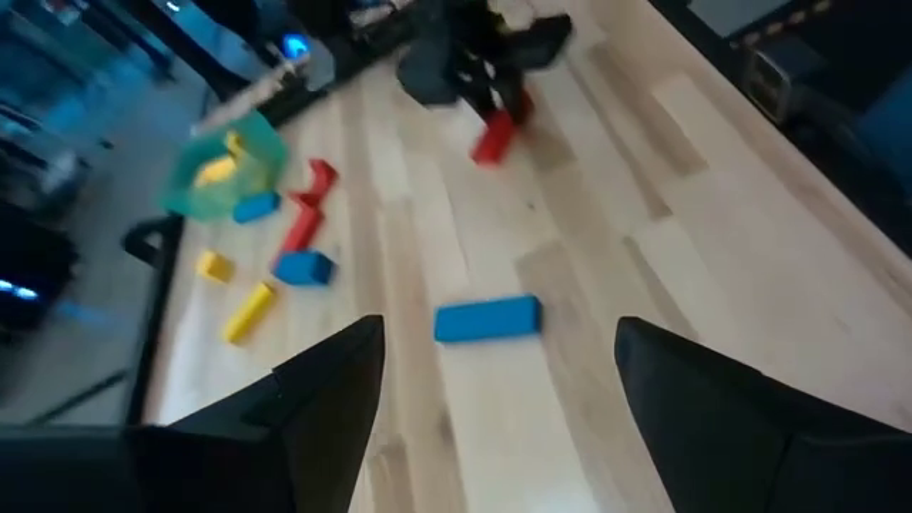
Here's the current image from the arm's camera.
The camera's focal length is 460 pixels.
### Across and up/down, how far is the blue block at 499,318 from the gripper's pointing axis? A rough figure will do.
Right by 2 centimeters and down by 12 centimeters.

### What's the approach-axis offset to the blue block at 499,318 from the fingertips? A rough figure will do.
About 24 centimeters.

